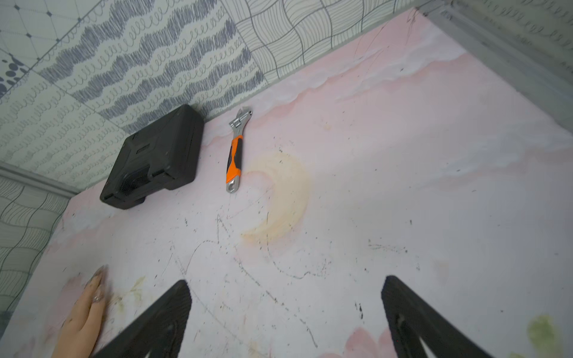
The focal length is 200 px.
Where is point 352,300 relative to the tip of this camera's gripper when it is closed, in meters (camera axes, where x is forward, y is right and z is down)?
(0.122, 0.074, 0.076)

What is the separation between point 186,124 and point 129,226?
0.849 ft

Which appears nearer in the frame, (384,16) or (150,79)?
(384,16)

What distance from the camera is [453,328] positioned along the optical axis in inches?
2.54

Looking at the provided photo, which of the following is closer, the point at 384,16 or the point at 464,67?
the point at 464,67

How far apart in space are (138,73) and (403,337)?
597 millimetres

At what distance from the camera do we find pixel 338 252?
0.804 feet

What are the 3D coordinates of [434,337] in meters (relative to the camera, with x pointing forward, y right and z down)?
(0.064, 0.048, 0.049)

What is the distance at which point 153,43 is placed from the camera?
0.414 m

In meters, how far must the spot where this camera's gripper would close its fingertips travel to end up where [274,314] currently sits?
0.184

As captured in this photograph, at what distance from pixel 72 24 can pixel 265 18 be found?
0.363 meters

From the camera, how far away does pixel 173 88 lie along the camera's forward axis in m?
0.489

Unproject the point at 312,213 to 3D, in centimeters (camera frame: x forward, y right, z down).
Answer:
(28.2, 4.1, 4.9)

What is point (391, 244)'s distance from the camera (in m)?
0.225

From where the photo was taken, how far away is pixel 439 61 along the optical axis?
303 millimetres

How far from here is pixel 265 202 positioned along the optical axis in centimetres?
32.6

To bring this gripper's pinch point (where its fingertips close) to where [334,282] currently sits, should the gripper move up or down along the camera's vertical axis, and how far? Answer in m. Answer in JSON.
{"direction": "down", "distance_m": 0.065}

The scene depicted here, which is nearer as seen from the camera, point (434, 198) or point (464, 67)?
point (434, 198)

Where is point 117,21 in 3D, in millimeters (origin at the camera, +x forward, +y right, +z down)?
(380, -317, -272)

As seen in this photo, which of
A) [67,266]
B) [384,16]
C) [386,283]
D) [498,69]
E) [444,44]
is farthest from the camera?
[67,266]

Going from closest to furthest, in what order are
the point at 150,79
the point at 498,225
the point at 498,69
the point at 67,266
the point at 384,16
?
the point at 498,225
the point at 498,69
the point at 384,16
the point at 150,79
the point at 67,266

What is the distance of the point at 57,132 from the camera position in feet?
1.770

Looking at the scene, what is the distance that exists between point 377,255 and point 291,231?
0.366ft

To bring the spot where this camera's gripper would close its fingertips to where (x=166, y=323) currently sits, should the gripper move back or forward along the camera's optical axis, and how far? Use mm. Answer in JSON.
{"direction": "back", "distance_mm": 17}

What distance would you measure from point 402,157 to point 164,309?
0.283 meters

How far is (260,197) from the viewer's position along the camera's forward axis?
0.336 meters

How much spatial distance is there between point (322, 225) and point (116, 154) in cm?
68.3
